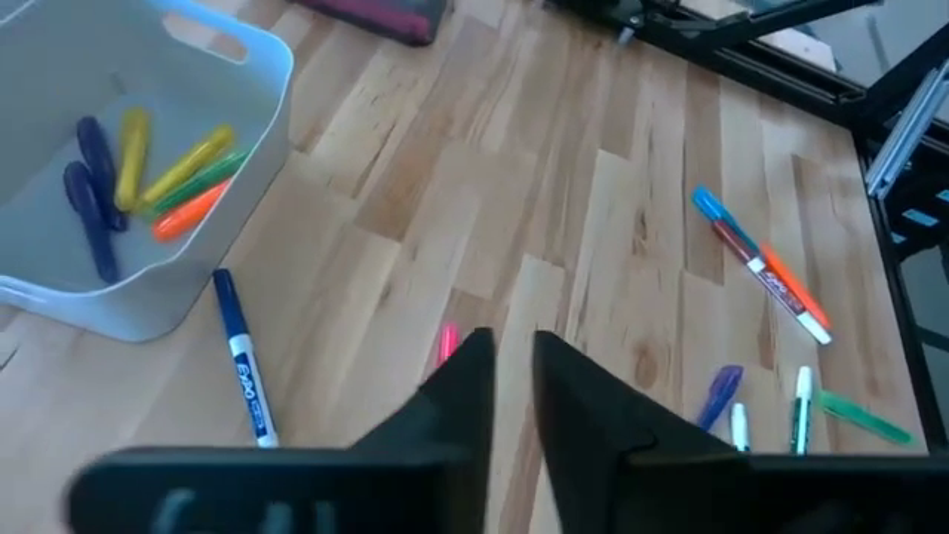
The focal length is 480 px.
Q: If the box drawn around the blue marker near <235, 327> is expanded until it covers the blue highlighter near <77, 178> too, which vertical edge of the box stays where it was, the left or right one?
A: right
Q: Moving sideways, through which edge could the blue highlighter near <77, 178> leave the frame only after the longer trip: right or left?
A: right
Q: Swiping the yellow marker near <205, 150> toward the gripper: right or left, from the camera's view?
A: right
